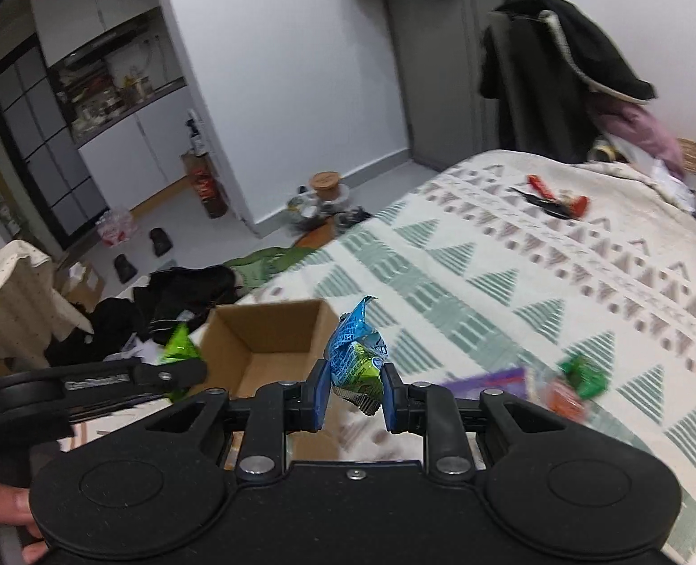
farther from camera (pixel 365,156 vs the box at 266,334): pixel 365,156
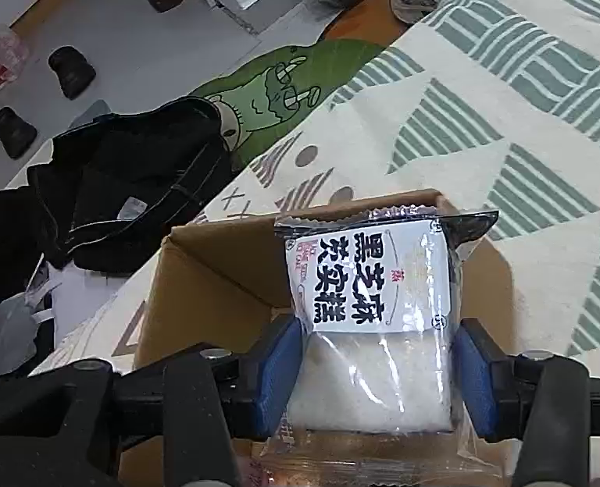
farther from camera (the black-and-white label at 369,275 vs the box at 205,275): box
